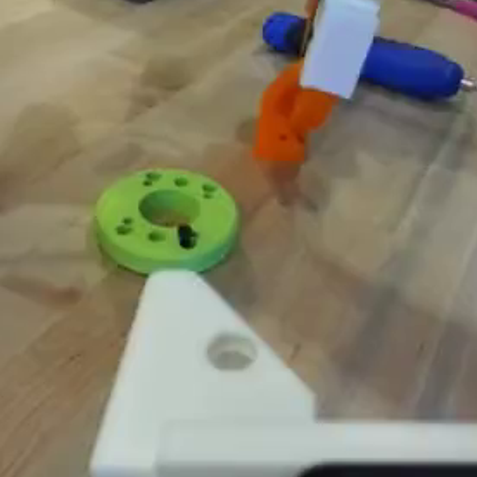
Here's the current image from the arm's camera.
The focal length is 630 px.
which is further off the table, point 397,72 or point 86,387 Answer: It's point 397,72.
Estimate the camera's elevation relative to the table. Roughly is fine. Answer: The camera is at 28 cm.
